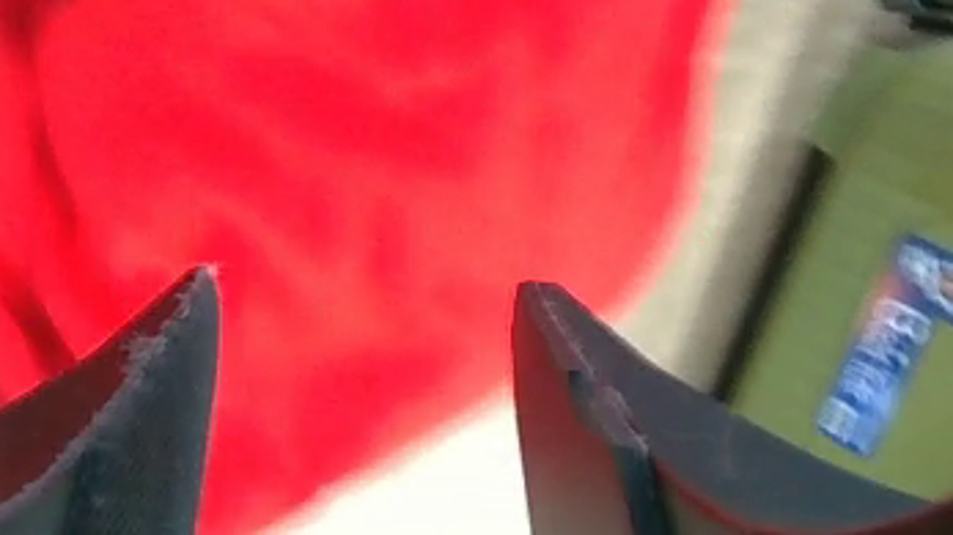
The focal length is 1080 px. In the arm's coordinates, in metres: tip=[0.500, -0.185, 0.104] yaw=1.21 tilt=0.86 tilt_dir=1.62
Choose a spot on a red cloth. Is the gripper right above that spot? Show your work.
Red cloth: pixel (328, 26)
Where the gripper would land: (78, 109)
Gap right in the image ≈ 0.058 m
Gap up in the image ≈ -0.004 m
Image right, in the arm's axes = (cos(yaw), sin(yaw)) = (cos(1.21), sin(1.21)) = (0.353, 0.936)
Image up, in the arm's axes = (-sin(yaw), cos(yaw)) = (-0.936, 0.353)
Move = gap right × image right + gap up × image up = 0.058 × (0.353, 0.936) + (-0.004) × (-0.936, 0.353) = (0.024, 0.053) m
Goal = tip + move = (0.500, -0.185) + (0.024, 0.053) = (0.524, -0.132) m
Length of the move = √(0.024² + 0.053²) = 0.058 m
Lined up (within 0.02 m)? 0.058 ≥ 0.02, so no
